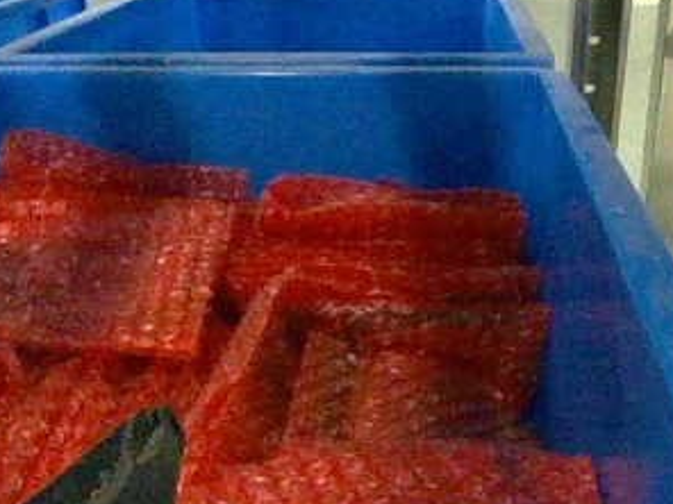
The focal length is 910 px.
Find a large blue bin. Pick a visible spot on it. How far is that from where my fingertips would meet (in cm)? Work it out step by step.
Where the fingertips would meet: at (543, 445), depth ≈ 10.1 cm
Large blue bin: at (205, 17), depth ≈ 97.1 cm
Ahead = object depth − fingertip depth = 97.1 − 10.1 = 87.0 cm
Right of the fingertips ≈ -28.2 cm
Down from the fingertips ≈ -26.1 cm
Straight-line distance = √(ahead² + right² + down²) = √(87.0² + (-28.2)² + (-26.1)²) = 95.1 cm
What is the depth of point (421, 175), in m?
0.547
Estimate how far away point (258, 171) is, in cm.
54.2
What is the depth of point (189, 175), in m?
0.493
